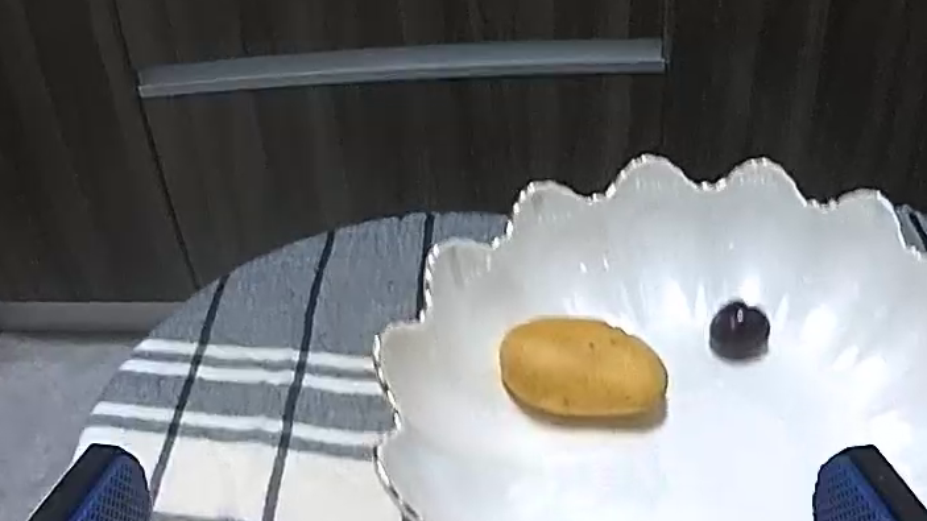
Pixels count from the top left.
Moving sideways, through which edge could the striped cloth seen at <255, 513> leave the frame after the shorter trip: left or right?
Left
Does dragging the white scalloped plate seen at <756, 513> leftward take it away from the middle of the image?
No
